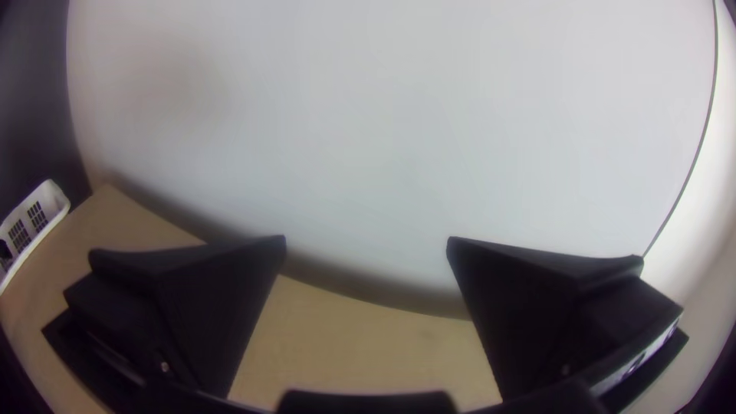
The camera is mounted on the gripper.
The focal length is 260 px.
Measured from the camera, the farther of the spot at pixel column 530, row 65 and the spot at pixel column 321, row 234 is the spot at pixel column 321, row 234.
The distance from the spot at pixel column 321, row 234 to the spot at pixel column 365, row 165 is 182mm.
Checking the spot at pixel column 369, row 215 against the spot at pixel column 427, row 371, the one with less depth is the spot at pixel column 427, row 371.
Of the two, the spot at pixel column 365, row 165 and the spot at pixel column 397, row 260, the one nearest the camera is the spot at pixel column 365, row 165.
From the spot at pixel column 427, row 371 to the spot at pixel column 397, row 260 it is 236mm.
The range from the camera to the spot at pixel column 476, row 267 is 84mm.
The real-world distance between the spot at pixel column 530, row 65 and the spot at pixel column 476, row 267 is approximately 346mm.
